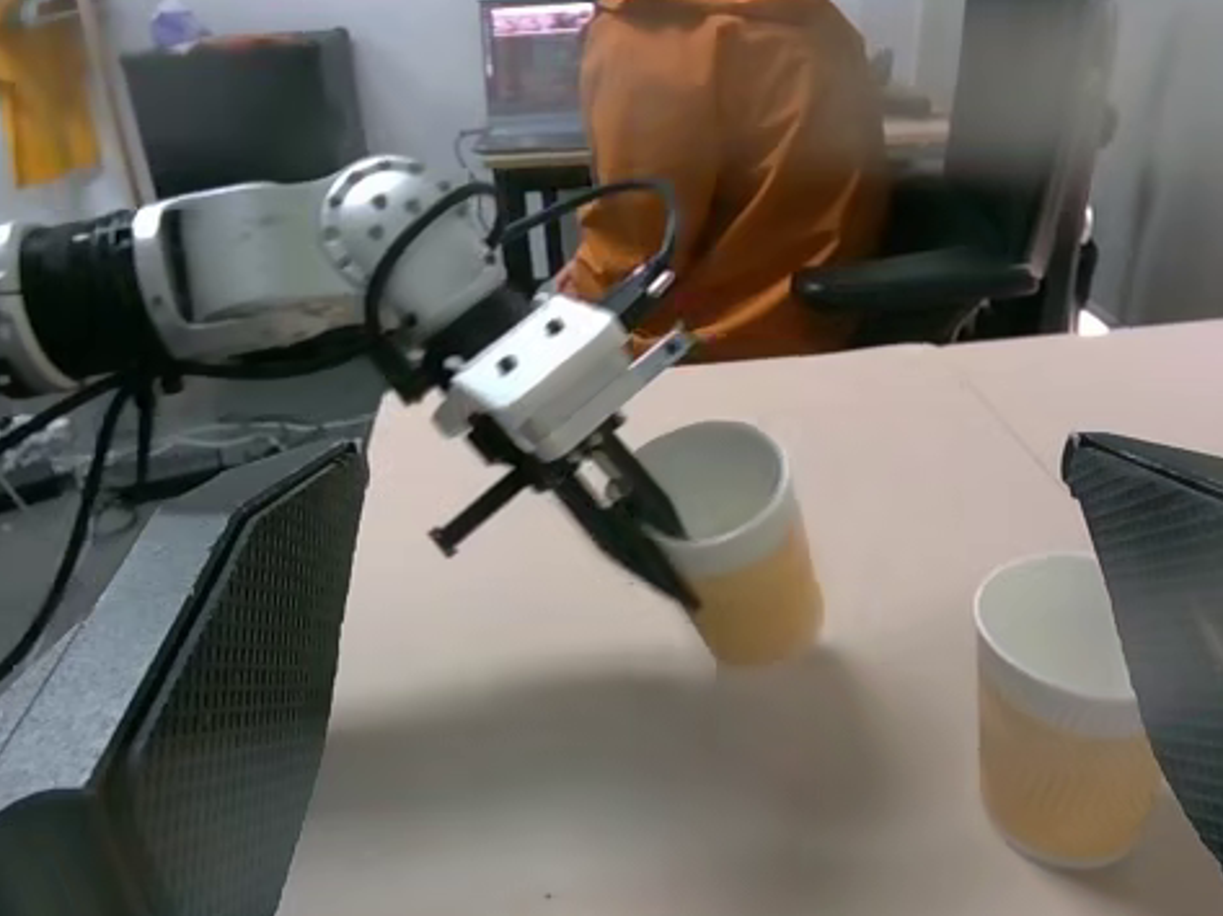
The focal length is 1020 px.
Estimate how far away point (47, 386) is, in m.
0.360
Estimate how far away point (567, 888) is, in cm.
34.4
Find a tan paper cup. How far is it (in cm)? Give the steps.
Location: (1066, 769)
Edges: (1007, 568), (1095, 866)
Apparent size = sqrt((1095 - 1007)^2 + (866 - 568)^2) = 311 px
Real size: about 10.3 cm
Distance = focal length * real size / apparent size = 1020 * 10.3 / 311 = 33.8 cm
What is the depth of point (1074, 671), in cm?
32.2
